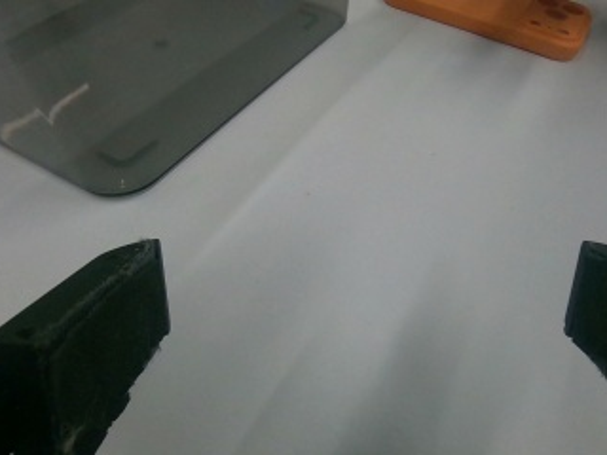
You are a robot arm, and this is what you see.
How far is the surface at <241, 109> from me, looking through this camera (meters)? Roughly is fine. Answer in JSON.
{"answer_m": 0.23}
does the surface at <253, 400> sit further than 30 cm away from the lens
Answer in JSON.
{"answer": false}
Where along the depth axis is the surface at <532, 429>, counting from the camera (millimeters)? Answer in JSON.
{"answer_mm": 135}
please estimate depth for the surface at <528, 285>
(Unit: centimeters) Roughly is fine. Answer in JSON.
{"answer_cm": 17}
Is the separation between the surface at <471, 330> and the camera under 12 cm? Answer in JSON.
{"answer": false}
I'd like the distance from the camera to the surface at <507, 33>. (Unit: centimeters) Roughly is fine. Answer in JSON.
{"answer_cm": 29}
